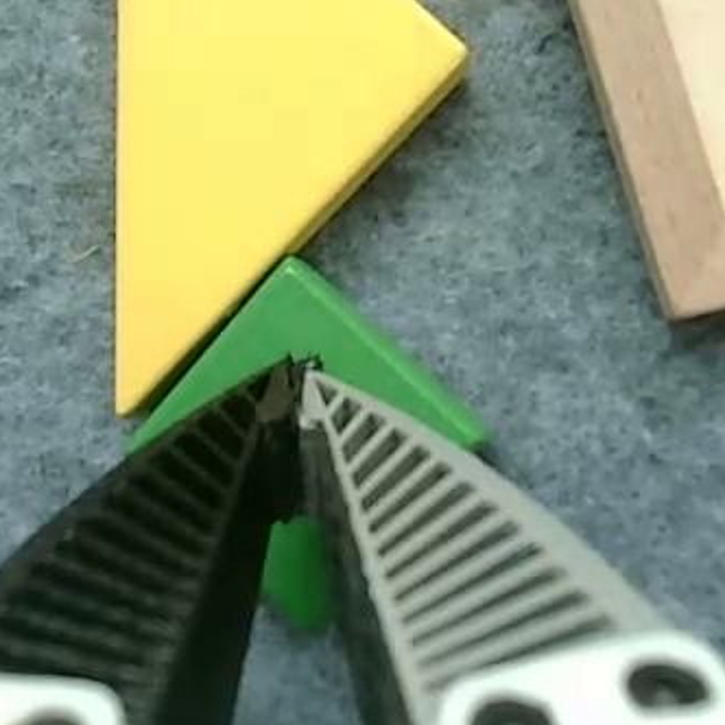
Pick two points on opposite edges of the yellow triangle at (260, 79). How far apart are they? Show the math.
Physical size ≈ 4.8 cm
Opposite edges: (119, 79), (456, 81)
Size in the image = √((456 − 119)² + (81 − 79)²) = 337 px
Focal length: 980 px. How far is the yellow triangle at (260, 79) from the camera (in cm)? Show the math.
Distance = focal length × physical size / size in the image = 980 × 4.8 / 337 = 14.0 cm
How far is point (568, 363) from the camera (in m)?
0.135
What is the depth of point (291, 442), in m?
0.118
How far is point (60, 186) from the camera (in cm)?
15.1
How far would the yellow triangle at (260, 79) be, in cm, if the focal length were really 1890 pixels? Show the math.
Distance = focal length × physical size / size in the image = 1890 × 4.8 / 337 = 26.9 cm
